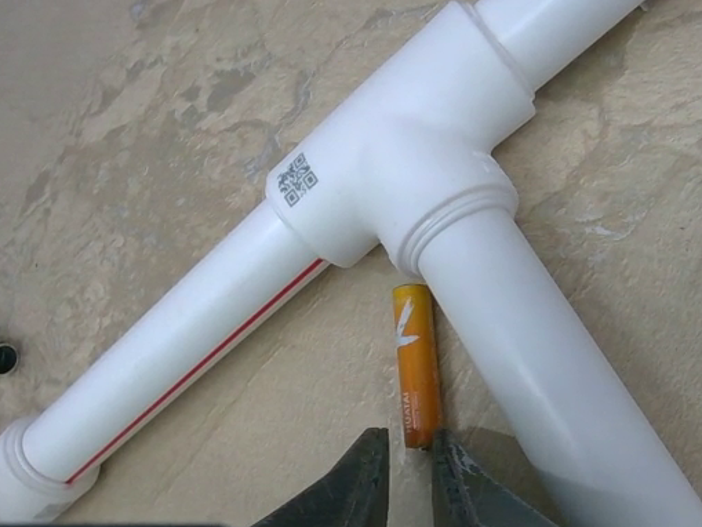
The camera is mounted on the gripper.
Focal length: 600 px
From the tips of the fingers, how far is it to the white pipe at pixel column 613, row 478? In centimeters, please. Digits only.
5
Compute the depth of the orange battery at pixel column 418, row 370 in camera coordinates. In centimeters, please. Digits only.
15
